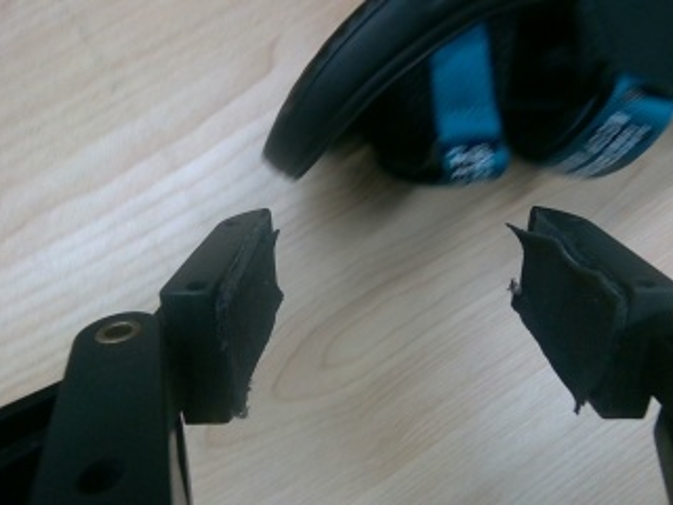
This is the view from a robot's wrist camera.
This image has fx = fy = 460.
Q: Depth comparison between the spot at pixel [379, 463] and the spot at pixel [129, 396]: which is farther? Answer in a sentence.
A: The spot at pixel [379, 463] is the more distant one.
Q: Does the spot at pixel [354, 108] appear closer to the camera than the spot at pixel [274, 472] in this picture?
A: yes
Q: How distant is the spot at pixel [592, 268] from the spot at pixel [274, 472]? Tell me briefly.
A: Around 136 mm, point to point.
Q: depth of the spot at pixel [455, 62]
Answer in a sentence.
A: It's roughly 125 mm from the lens.
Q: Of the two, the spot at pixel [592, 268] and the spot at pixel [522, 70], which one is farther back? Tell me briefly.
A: the spot at pixel [522, 70]
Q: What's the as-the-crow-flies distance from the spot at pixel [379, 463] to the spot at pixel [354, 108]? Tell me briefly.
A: Close to 124 mm.
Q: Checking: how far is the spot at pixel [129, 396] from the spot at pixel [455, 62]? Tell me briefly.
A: Roughly 113 mm.
